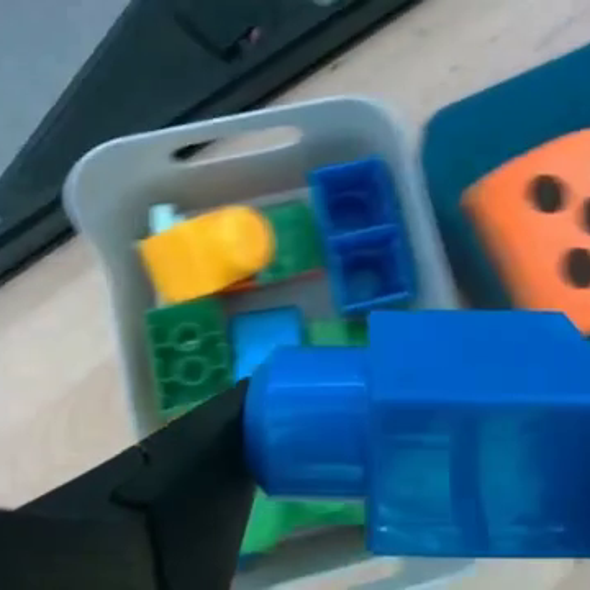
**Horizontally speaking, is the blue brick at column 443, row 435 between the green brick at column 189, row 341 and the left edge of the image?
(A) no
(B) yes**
(A)

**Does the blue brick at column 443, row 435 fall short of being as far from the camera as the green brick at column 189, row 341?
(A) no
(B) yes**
(B)

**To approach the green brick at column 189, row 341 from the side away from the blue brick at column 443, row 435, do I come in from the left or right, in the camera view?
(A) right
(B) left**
(B)

